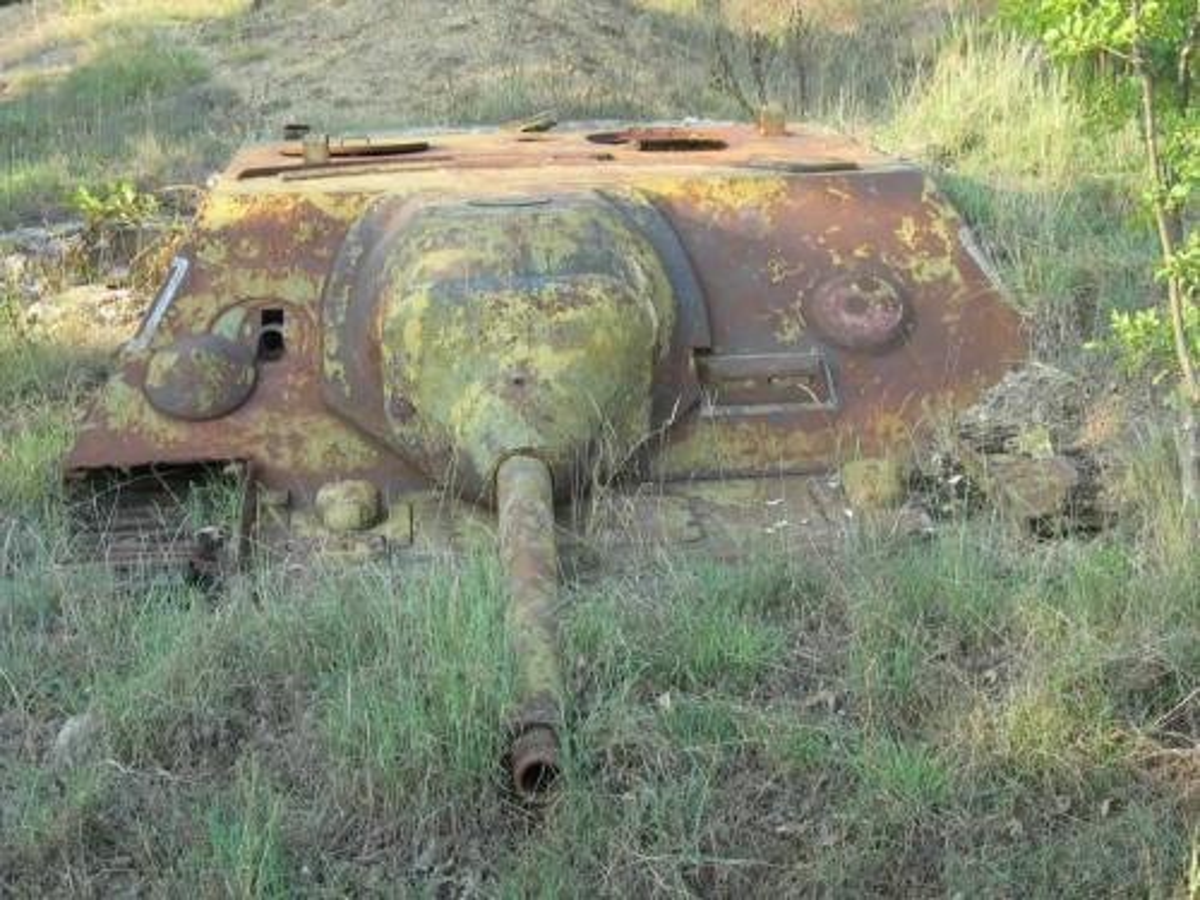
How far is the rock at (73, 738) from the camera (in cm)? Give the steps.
Opposite edges: (87, 712), (61, 765)
Real span ≈ 11.5 cm
Span in the image = √((87 − 61)² + (765 − 712)²) = 59 px
Focal length ≈ 1670 px
Depth = focal length × real span / span in the image = 1670 × 11.5 / 59 = 325.5 cm
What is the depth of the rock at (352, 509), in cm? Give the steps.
Opposite edges: (315, 506), (381, 506)
Real span ≈ 16.8 cm
Span in the image = 381 − 315 = 66 px
Depth = focal length × real span / span in the image = 1670 × 16.8 / 66 = 425.1 cm
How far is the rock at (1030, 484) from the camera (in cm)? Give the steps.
Opposite edges: (981, 485), (1078, 485)
Real span ≈ 24.3 cm
Span in the image = 1078 − 981 = 97 px
Depth = focal length × real span / span in the image = 1670 × 24.3 / 97 = 418.4 cm
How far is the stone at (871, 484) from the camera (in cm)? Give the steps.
Opposite edges: (841, 483), (902, 483)
Real span ≈ 15.7 cm
Span in the image = 902 − 841 = 61 px
Depth = focal length × real span / span in the image = 1670 × 15.7 / 61 = 429.8 cm
